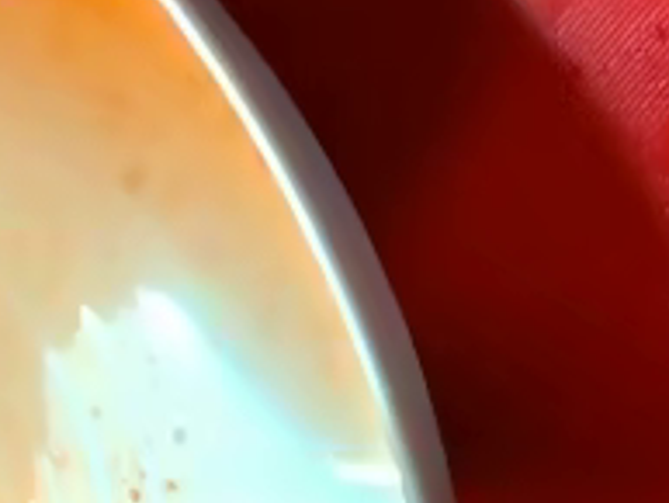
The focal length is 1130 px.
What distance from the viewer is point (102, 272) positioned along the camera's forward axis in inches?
4.84

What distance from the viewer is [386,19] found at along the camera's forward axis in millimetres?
107

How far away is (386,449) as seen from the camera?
0.353ft

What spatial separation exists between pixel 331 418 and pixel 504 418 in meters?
0.018

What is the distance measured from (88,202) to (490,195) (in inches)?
1.69

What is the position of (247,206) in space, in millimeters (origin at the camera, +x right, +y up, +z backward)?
(-8, 5, -111)

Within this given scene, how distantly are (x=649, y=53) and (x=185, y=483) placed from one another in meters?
0.066

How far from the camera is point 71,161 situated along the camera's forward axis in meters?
0.121

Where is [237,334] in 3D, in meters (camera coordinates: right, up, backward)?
(-0.009, -0.008, -0.115)

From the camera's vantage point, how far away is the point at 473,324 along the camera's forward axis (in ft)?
0.371

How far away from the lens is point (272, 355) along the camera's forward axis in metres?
0.114

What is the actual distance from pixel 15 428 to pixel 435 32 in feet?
0.224

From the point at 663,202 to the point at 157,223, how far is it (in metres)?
0.051

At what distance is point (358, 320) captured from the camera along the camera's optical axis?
0.105 m

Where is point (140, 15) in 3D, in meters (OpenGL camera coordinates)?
(-0.019, 0.023, -0.111)

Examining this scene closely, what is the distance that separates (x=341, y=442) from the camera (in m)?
0.111

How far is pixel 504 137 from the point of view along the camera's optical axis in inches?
4.13
